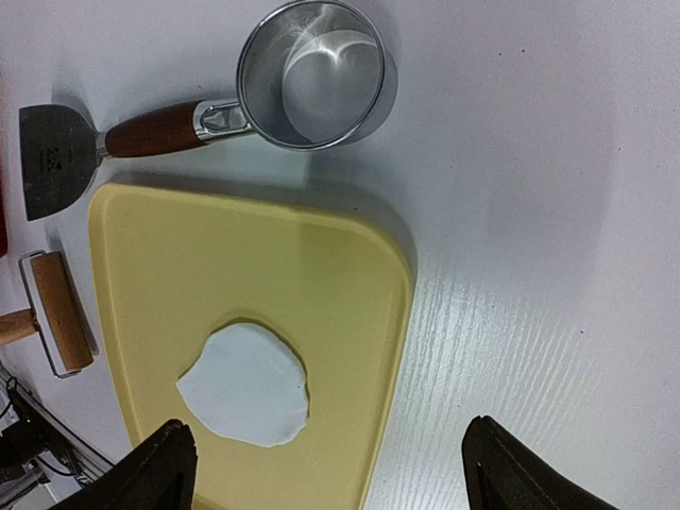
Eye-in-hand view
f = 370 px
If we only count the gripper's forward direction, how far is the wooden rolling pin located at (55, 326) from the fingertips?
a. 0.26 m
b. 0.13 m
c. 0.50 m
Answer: b
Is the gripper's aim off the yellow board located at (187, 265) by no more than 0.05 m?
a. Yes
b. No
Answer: b
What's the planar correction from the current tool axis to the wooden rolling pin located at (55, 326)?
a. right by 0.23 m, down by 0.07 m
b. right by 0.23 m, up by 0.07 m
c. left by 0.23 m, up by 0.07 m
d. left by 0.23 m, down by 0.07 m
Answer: d
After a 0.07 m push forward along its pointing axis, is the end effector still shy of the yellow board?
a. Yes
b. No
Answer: a
